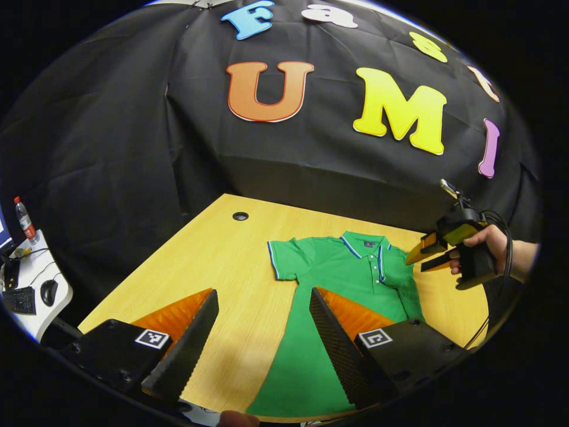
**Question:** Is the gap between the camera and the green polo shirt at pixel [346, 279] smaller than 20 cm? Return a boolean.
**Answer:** False

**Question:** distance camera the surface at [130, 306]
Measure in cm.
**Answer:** 22.2 cm.

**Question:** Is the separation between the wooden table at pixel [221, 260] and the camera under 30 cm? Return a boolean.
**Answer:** False

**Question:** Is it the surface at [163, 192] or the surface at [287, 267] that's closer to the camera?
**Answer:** The surface at [287, 267].

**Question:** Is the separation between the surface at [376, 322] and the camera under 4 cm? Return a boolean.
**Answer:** False

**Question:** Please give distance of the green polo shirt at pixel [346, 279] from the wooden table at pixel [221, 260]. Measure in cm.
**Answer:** 28.7 cm.

